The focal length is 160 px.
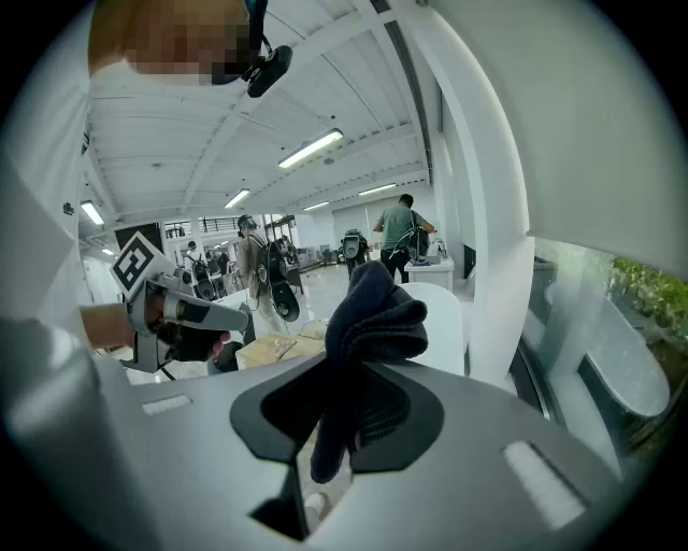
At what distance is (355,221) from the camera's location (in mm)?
4821

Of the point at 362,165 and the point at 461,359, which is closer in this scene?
the point at 461,359

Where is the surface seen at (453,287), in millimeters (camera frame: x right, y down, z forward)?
(1364, 195, 1778)

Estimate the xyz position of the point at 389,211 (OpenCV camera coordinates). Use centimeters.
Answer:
(59.7, -76.8, 194.8)

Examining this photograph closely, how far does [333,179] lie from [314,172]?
730 millimetres

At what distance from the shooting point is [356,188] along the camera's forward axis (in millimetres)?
4387

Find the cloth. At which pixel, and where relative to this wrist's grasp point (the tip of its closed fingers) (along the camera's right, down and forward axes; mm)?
(370, 318), offset (25, -24, -5)

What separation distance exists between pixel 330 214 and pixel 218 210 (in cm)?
331.9

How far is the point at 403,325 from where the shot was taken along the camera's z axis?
9.8cm

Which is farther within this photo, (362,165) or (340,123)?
(362,165)

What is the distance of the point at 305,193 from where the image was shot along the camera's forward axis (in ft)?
15.25

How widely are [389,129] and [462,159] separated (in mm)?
1756

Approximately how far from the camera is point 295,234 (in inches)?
182.26

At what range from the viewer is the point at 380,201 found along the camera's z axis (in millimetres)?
4588

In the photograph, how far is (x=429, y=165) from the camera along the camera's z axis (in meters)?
3.29

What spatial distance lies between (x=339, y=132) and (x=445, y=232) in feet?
6.41

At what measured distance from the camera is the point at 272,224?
446.7cm

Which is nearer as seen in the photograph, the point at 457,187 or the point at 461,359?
the point at 461,359
